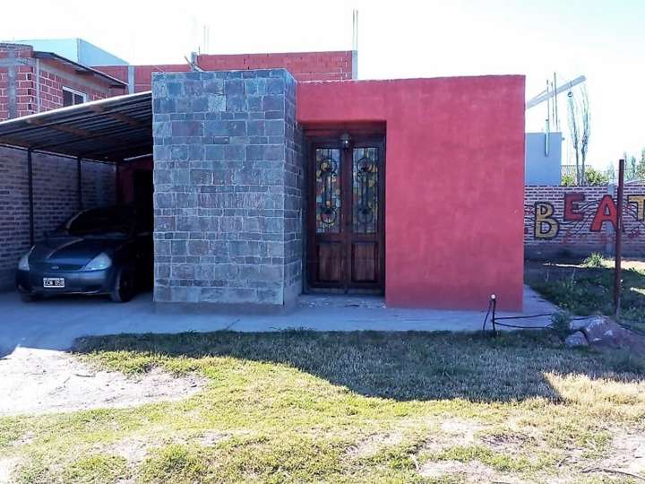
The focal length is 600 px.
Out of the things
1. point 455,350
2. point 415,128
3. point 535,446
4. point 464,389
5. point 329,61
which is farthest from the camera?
point 329,61

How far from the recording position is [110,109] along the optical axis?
8.61m

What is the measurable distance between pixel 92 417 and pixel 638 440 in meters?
3.96

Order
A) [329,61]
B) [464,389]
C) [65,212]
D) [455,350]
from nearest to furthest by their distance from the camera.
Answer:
[464,389] → [455,350] → [65,212] → [329,61]

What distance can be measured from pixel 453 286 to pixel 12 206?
7.45 metres

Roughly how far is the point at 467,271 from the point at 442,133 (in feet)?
6.40

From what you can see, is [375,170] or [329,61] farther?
[329,61]

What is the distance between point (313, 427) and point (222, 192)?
449cm

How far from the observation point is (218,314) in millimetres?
8141

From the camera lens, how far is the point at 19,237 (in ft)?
34.2

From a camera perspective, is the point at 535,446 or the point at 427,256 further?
the point at 427,256

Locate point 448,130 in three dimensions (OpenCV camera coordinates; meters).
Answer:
(1.74, -1.54, 8.28)

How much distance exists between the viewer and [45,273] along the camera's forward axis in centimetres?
862

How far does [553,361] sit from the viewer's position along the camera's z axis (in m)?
5.86

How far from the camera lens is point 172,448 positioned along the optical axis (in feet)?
12.7

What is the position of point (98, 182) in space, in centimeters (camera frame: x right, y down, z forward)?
(-476, -127, 1273)

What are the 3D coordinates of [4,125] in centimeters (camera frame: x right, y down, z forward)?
(-454, -166, 855)

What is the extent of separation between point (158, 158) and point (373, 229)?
3.35 meters

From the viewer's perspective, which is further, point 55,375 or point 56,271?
point 56,271

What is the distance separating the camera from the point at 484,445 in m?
3.97

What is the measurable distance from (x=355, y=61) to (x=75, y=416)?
537 inches

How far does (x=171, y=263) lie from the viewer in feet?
26.9

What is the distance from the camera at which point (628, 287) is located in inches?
428
